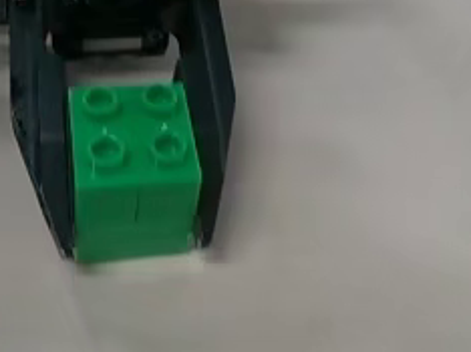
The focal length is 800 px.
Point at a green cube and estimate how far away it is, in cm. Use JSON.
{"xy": [137, 176], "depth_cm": 18.6}
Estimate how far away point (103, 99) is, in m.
0.20
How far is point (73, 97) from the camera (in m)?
0.20
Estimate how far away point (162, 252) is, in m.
0.21
